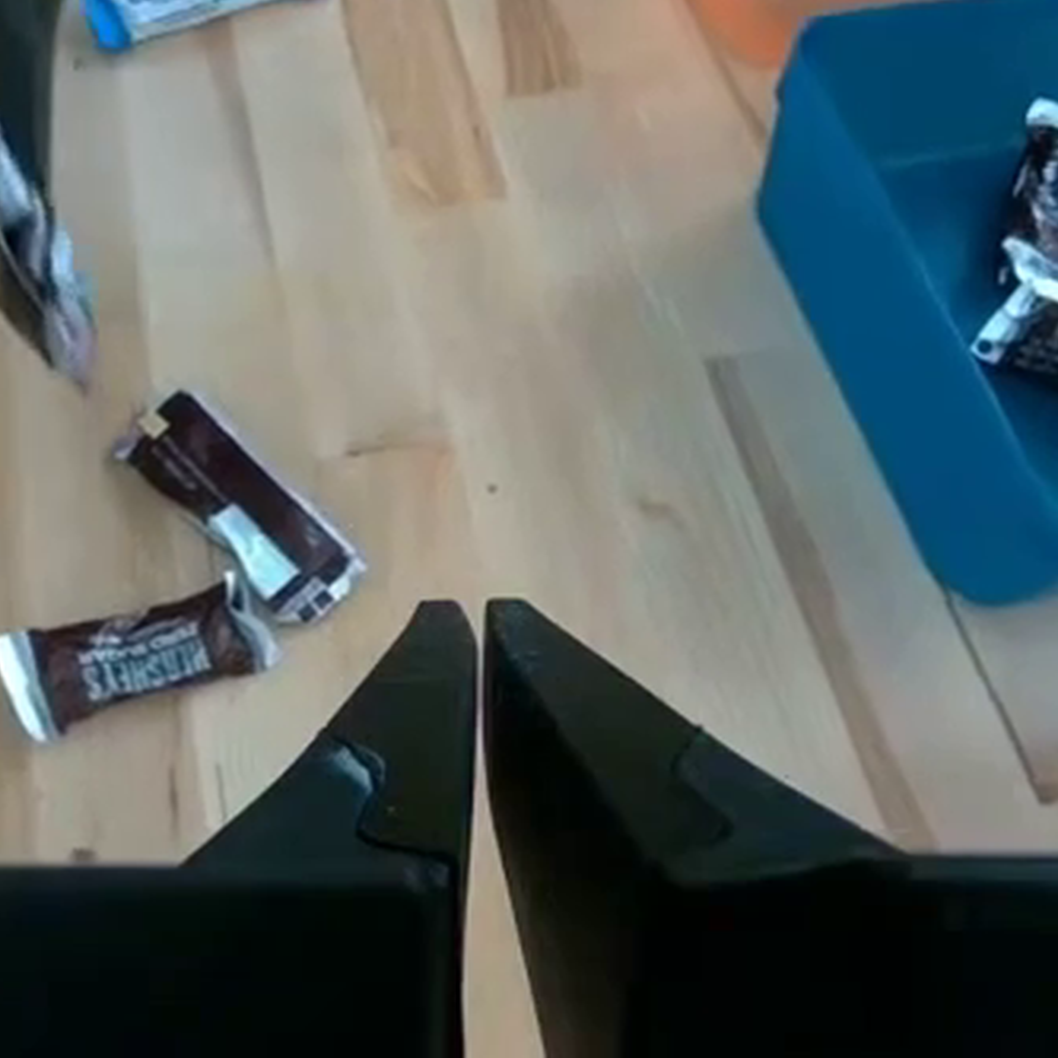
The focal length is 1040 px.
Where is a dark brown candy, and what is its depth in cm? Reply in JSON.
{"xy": [81, 665], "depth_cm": 27.9}
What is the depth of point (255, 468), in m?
0.309
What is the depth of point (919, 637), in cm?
29.9
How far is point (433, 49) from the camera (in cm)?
40.8
